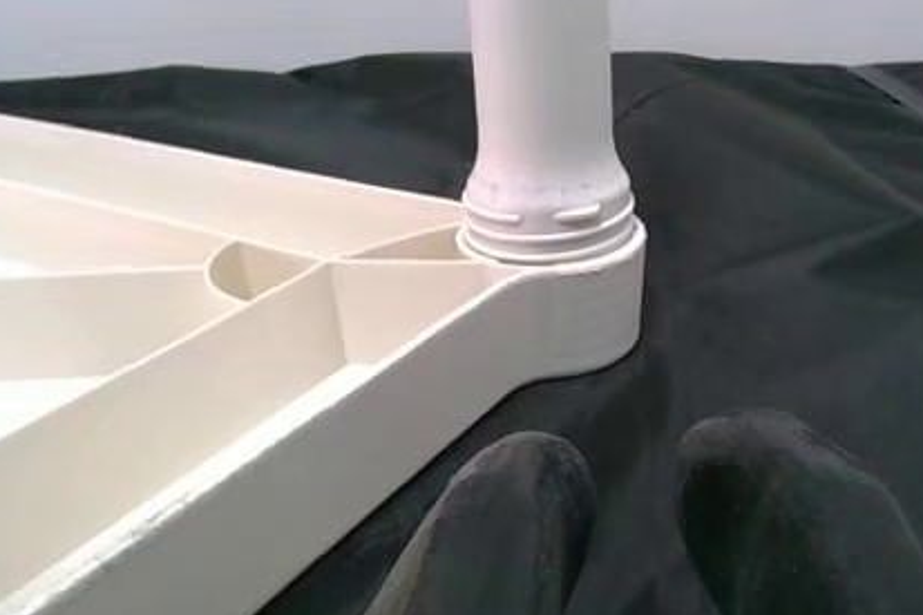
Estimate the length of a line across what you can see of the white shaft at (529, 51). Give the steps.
True size ≈ 3.2 cm
Opposite edges: (474, 51), (609, 51)
Size in the image = 609 − 474 = 135 px
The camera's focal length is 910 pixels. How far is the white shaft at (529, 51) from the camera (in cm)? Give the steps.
Distance from the camera = focal length × true size / size in the image = 910 × 3.2 / 135 = 21.6 cm
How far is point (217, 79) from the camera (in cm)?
49.3
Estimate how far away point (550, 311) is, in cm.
22.6
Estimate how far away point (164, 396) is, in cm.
18.2
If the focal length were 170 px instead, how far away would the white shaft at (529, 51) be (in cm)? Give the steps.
Distance from the camera = focal length × true size / size in the image = 170 × 3.2 / 135 = 4.0 cm
